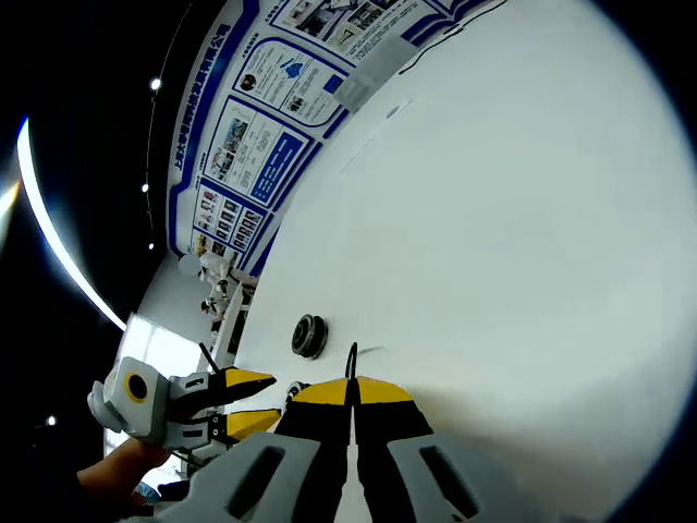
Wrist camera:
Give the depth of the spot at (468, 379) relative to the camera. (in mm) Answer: approximately 86 mm
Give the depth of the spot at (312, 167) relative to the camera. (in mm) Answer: approximately 2335 mm
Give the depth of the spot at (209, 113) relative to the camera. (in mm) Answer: approximately 1678 mm
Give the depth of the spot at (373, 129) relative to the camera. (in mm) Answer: approximately 443 mm
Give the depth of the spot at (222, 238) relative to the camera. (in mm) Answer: approximately 3266 mm
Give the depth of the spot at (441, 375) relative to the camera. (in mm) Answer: approximately 99 mm
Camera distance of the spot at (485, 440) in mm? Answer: approximately 63 mm
